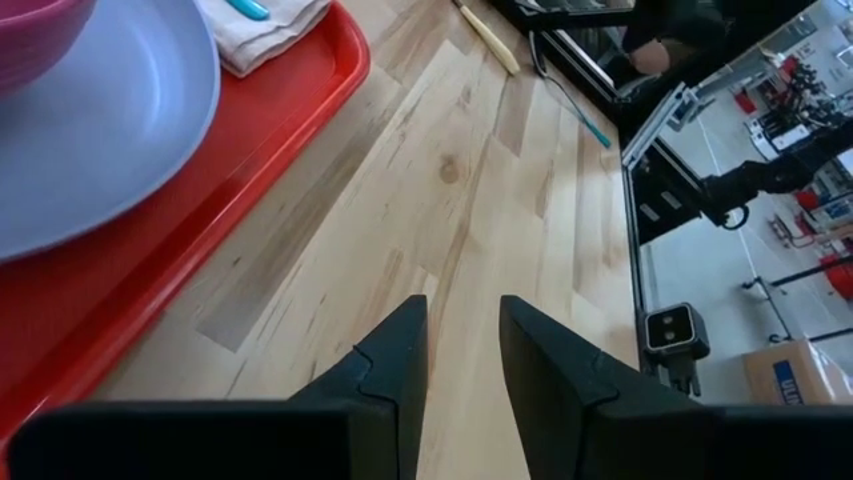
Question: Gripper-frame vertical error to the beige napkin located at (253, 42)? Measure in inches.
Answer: For the arm to point straight at the beige napkin located at (253, 42), its up/down shift in the end effector's frame is 3.3 in up.

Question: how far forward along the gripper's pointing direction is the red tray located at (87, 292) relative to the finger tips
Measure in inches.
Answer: Looking down the gripper's axis, the fingertips are behind the red tray located at (87, 292) by 2.4 in.

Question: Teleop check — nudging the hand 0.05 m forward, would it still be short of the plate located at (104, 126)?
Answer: yep

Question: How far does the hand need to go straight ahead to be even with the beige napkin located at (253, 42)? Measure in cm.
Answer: The remaining forward travel before the fingers are even with the beige napkin located at (253, 42) is 21.3 cm.

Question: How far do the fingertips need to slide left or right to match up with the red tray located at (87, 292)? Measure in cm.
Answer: The arm's lateral step to align the jaws with the red tray located at (87, 292) is 15.2 cm to the left.

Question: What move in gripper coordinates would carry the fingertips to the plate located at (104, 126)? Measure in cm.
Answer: The fingertips will meet the plate located at (104, 126) after a gripper-frame move of 16.8 cm to the left, 3.8 cm up and 11.6 cm forward.

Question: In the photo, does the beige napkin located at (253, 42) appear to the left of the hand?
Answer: yep

